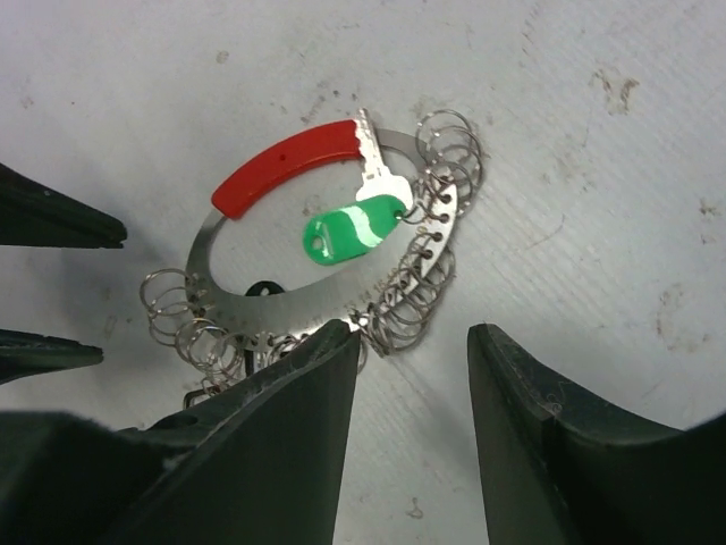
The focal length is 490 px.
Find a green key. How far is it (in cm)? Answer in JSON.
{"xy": [348, 229], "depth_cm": 21.2}
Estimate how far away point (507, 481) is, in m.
0.089
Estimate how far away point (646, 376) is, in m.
0.180
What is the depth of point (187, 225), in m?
0.238
